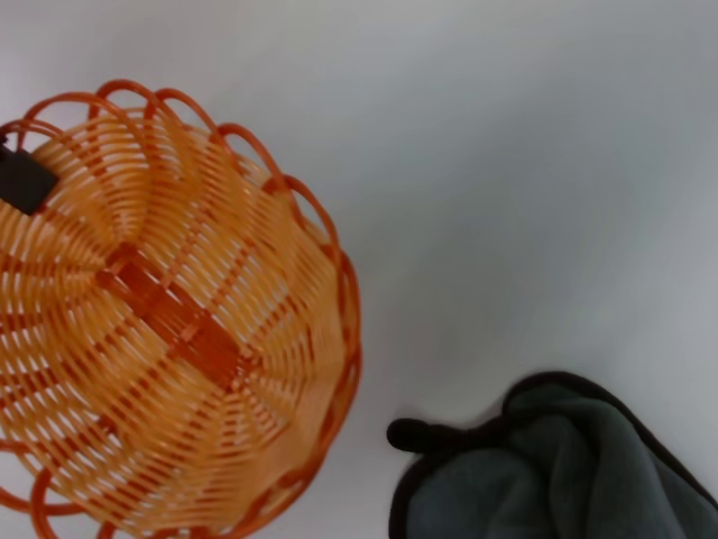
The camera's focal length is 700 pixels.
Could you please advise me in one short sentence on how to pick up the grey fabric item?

Please pinch a raised fold of the fabric gently and lift it slowly.

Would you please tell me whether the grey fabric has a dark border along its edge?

Yes, it does.

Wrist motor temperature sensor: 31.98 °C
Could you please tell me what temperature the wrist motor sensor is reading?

It reads 31.98 °C.

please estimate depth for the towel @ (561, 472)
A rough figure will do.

29cm

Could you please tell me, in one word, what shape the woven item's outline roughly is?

Oval

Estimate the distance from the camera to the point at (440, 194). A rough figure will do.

32cm

